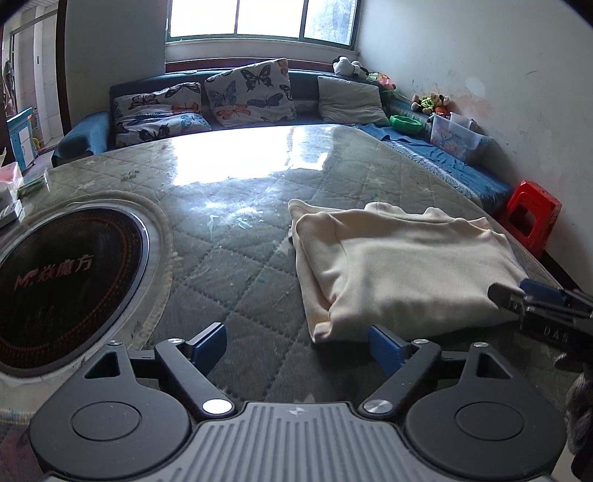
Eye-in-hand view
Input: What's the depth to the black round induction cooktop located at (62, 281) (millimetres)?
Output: about 200 millimetres
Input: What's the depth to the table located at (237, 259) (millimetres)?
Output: about 241 millimetres
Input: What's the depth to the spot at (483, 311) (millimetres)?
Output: about 191 millimetres
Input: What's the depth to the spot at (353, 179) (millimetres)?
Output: about 400 millimetres
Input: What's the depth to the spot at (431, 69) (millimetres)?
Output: about 1789 millimetres
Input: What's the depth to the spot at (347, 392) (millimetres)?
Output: about 162 millimetres
